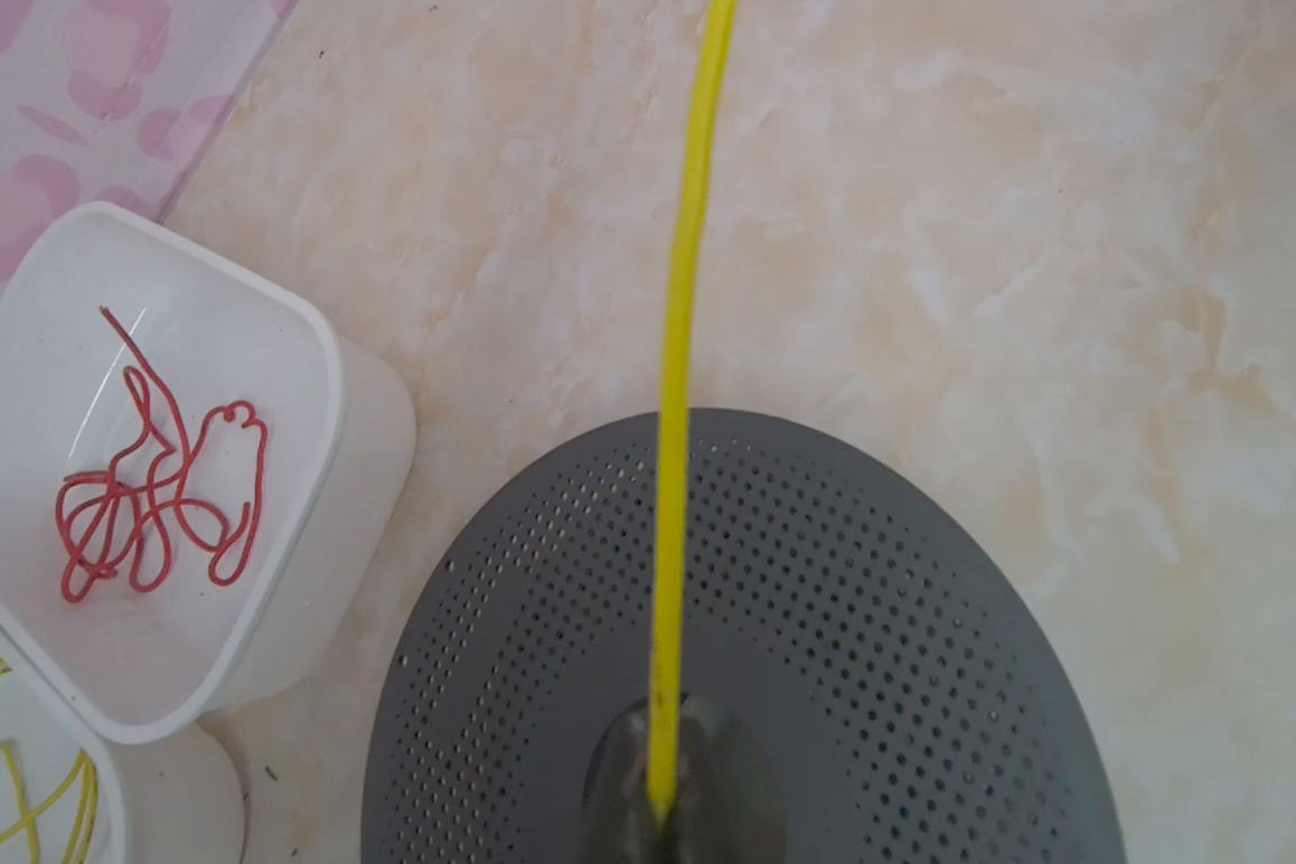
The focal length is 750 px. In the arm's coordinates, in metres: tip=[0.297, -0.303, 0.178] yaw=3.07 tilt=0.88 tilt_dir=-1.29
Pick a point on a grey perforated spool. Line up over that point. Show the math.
Grey perforated spool: at (888, 653)
Spot straight below the gripper: (808, 696)
Error right in the picture ≈ 0.020 m
Error up in the picture ≈ 0.009 m
Picture right, in the arm's axes = (cos(yaw), sin(yaw)) = (cos(3.07), sin(3.07)) = (-0.997, 0.072)
Picture up, in the arm's axes = (-sin(yaw), cos(yaw)) = (-0.072, -0.997)
Move = error right · picture right + error up · picture up = 0.020 · (-0.997, 0.072) + 0.009 · (-0.072, -0.997) = (-0.021, -0.008) m
New position = tip + move = (0.297, -0.303) + (-0.021, -0.008) = (0.276, -0.311) m
Distance to move = √((-0.021)² + (-0.008)²) = 0.022 m
Already lined up (within 0.02 m)? 0.022 ≥ 0.02, so no
